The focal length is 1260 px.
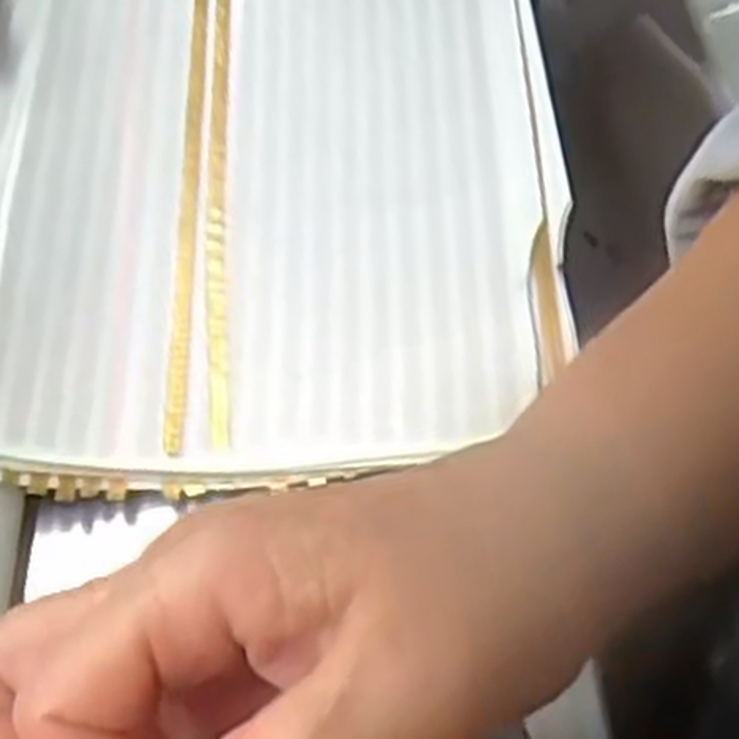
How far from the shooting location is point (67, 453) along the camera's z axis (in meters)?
0.371

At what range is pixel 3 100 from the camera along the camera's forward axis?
448 mm

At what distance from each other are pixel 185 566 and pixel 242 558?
0.010m

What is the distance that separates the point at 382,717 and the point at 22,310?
9.19 inches

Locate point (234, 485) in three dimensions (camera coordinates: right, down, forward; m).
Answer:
(-0.040, 0.034, 0.373)

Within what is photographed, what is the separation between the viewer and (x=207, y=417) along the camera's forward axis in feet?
1.257

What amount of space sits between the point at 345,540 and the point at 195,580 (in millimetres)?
27

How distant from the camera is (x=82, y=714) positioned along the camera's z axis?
216 mm

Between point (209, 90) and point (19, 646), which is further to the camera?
point (209, 90)

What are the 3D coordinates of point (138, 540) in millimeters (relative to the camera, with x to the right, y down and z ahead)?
(-71, 53, 387)

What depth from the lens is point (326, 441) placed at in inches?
14.56

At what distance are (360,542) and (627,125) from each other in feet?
2.993

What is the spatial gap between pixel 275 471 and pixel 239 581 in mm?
153

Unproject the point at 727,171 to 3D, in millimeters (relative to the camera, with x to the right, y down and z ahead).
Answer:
(92, -51, 330)

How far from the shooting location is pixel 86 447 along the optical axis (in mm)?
374

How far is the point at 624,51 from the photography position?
108.2 centimetres

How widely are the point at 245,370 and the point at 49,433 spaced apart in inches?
2.46

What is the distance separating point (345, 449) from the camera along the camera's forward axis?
368mm

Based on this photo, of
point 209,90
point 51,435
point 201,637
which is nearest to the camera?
point 201,637

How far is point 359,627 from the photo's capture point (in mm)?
209

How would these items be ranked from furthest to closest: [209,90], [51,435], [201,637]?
[209,90]
[51,435]
[201,637]

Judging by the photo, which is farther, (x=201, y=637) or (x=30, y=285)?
(x=30, y=285)

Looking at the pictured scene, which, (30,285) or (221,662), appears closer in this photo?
(221,662)
